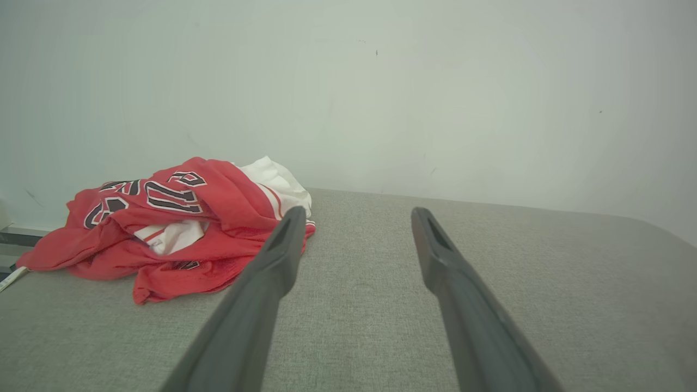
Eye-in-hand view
In this picture, how far from the camera is the spot at (393, 357) in cm?
20.8
Which of the spot at (396, 342) and the spot at (85, 207) is at the front, depth-wise?
spot at (396, 342)
From the camera, how far is the spot at (401, 243) in cm?
33.3
Is the spot at (508, 104) less than 40cm from the camera? (Y/N)
N
How far from the camera would you say the spot at (221, 274) is in cm?
24.9
Is it more than 9cm from the camera to the spot at (74, 357)? (Y/N)
Y
Distance between the spot at (508, 104) and the spot at (221, 274) please
(in cm)
66.8
